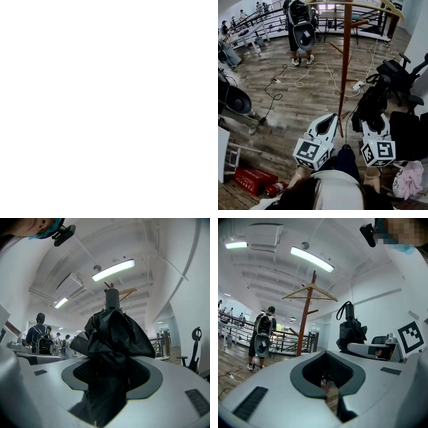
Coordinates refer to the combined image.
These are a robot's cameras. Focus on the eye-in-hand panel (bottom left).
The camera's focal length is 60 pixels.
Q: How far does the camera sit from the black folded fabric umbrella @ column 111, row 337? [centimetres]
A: Approximately 9.2 cm
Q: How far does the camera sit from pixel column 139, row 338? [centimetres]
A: Approximately 9.2 cm
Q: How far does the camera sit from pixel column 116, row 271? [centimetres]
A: Approximately 128.0 cm
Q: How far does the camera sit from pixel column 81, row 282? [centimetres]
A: Approximately 171.0 cm
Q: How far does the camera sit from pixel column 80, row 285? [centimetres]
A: Approximately 166.2 cm
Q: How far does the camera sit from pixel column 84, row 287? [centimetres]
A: Approximately 176.1 cm
